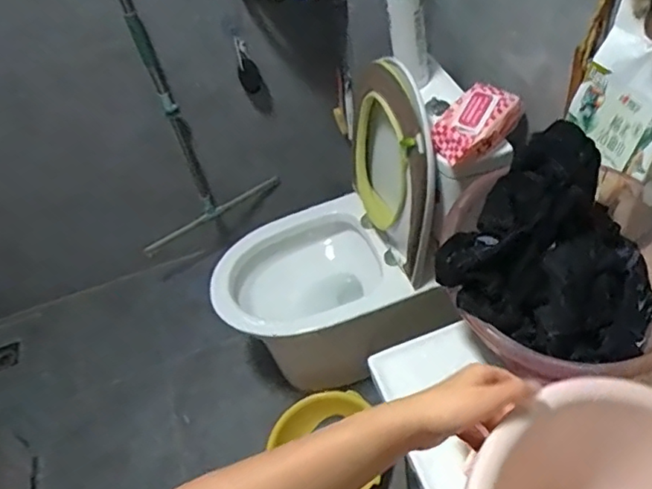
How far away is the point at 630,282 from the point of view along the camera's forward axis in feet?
2.268

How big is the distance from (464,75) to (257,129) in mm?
720

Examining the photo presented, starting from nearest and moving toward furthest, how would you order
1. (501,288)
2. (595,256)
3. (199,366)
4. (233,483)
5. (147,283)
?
(233,483)
(501,288)
(595,256)
(199,366)
(147,283)

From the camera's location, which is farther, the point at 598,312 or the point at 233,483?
the point at 598,312

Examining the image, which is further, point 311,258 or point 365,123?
point 311,258

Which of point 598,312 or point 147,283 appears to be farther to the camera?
point 147,283

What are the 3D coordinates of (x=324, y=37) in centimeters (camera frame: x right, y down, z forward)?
(0.4, -55.2, 153.0)

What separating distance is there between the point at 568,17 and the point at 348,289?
884 mm

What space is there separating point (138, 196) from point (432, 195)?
101.9cm

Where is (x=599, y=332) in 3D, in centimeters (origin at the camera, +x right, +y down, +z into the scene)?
(33.6, 10.8, 64.5)

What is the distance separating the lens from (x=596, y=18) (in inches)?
31.03

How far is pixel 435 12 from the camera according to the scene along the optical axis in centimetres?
125.8

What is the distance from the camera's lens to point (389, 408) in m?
0.455

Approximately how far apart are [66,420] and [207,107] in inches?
37.34

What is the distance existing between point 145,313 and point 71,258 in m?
0.279

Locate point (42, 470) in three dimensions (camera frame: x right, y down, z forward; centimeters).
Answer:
(-71.2, 57.9, 157.1)

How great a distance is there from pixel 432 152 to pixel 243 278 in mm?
620

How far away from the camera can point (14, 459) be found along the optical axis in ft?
5.181

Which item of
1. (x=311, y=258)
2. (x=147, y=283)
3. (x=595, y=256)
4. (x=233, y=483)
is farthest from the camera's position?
(x=147, y=283)

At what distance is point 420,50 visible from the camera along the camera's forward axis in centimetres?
115.8

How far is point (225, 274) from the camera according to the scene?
1424mm

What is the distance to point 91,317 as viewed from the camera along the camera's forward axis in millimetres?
1920

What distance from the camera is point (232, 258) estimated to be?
1.452 meters
